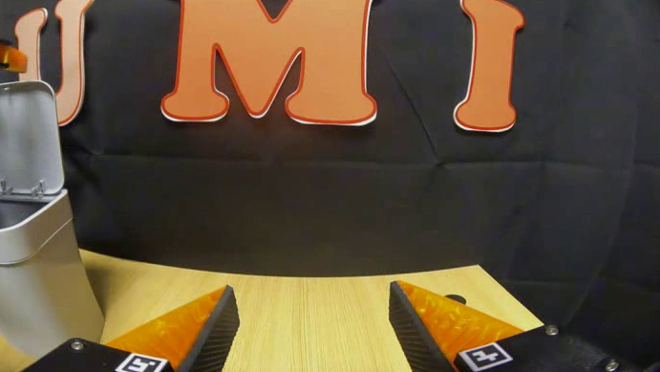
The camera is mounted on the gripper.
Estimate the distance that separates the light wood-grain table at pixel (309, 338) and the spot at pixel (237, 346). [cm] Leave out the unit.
12.0

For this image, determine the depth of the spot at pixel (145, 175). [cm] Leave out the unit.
48.4

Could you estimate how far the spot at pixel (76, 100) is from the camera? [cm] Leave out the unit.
40.5

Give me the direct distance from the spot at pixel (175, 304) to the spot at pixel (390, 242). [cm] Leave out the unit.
44.0

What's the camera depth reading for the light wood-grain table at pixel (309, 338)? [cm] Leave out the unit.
45.5

